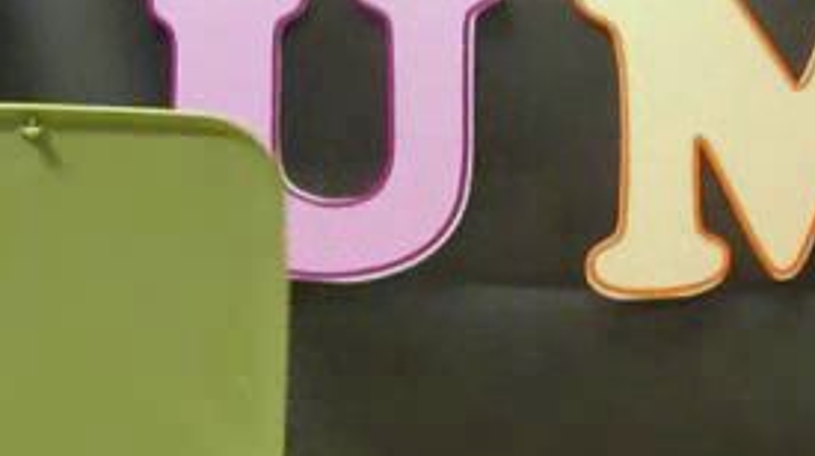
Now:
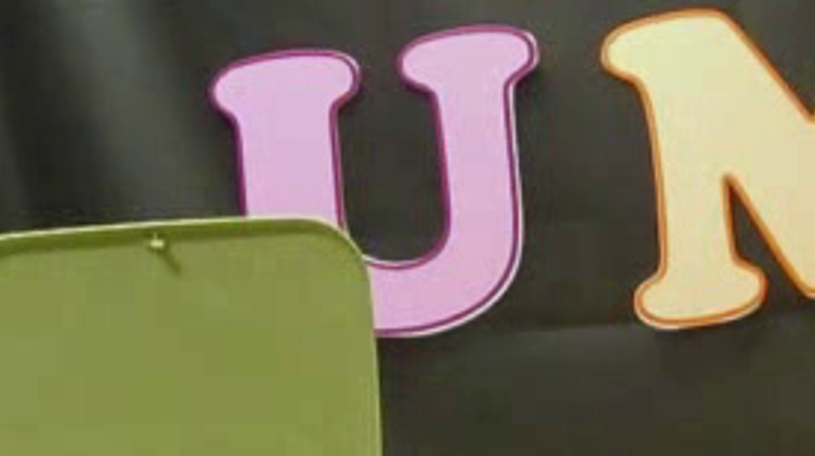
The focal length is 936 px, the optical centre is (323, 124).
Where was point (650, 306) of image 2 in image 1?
[602, 272]
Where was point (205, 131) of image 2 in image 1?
[138, 40]
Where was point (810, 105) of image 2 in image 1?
[795, 71]
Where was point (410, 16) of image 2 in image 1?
out of view
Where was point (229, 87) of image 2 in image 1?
out of view
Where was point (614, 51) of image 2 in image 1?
out of view
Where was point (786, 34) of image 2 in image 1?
out of view
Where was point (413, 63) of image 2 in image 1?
out of view
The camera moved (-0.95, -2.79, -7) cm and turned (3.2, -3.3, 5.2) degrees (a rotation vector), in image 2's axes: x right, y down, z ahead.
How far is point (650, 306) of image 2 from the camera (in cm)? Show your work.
Match in image 1: (602, 272)
Lens distortion: too large to triangulate
Estimated depth ≈ 74.4 cm
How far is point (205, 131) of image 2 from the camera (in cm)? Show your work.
Match in image 1: (138, 40)
Lens distortion: too large to triangulate
Estimated depth ≈ 89.3 cm
